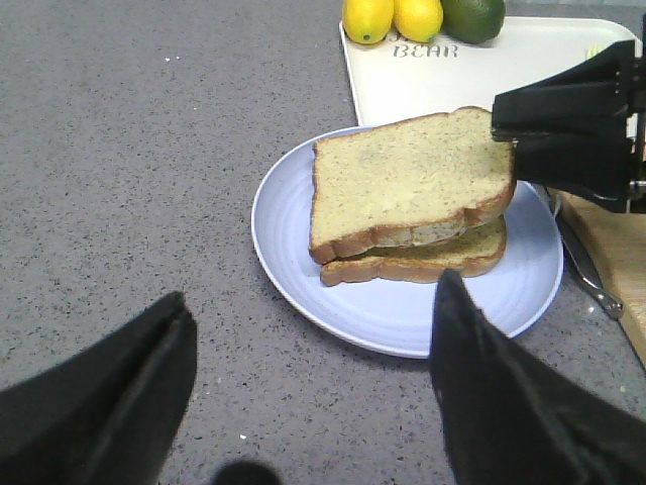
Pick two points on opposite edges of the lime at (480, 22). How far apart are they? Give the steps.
Real size ≈ 6.8 cm
Opposite edges: (443, 22), (503, 22)
Size in the image = 503 - 443 = 60 px
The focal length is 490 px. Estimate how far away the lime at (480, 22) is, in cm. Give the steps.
Distance from the camera = focal length * real size / size in the image = 490 * 6.8 / 60 = 55.5 cm
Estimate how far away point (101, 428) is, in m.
0.07
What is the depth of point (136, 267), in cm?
35.9
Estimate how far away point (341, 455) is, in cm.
27.8
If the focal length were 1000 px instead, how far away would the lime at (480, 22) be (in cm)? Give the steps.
Distance from the camera = focal length * real size / size in the image = 1000 * 6.8 / 60 = 113.3 cm
